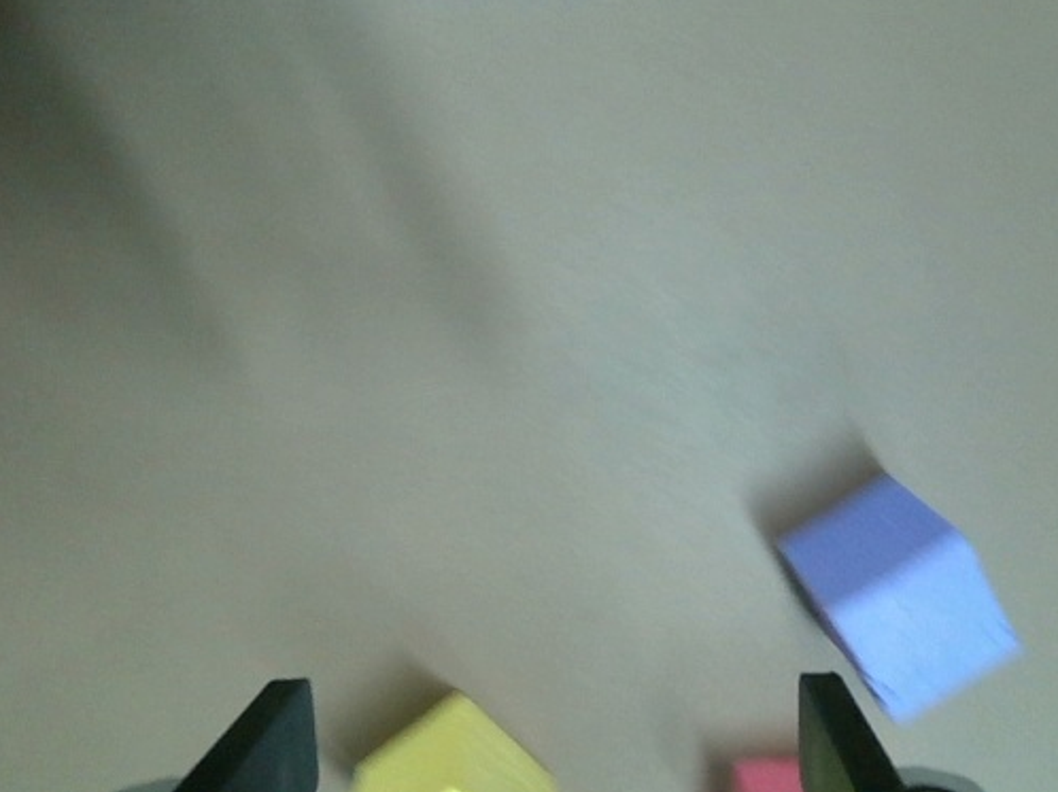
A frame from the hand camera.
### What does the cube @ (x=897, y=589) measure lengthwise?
Roughly 8.7 cm

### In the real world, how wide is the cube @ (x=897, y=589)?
Roughly 6.1 cm

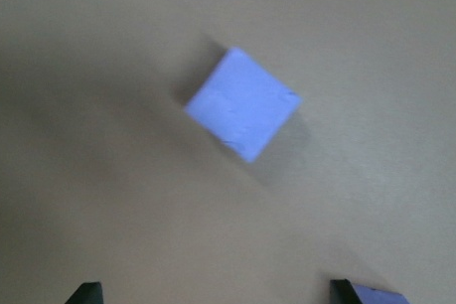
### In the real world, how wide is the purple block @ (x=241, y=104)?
Roughly 6.2 cm

